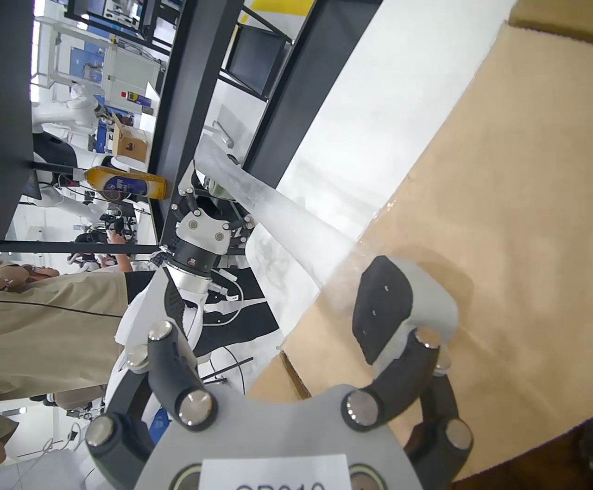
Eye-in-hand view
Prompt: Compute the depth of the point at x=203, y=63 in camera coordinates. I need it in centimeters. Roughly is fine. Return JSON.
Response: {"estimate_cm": 43}

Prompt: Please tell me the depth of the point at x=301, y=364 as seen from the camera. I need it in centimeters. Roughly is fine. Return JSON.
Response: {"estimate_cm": 17}

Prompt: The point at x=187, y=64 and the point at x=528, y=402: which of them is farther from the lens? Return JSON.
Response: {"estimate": "point at x=187, y=64"}

